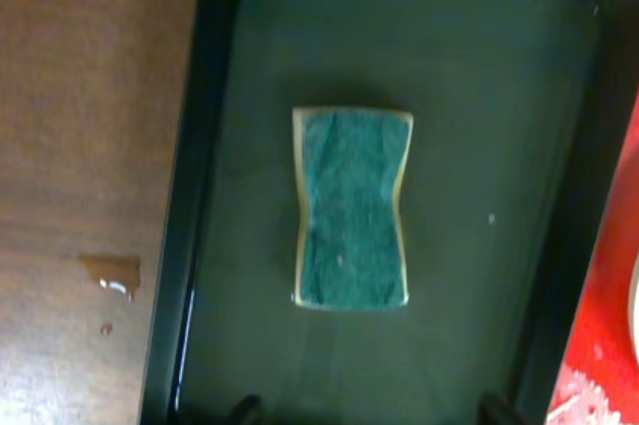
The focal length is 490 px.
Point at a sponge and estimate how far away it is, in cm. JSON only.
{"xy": [352, 208], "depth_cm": 22.4}
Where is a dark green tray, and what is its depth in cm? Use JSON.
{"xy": [497, 123], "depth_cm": 24.6}
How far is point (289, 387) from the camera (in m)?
0.263
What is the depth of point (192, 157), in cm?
21.7
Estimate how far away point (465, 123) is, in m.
0.245
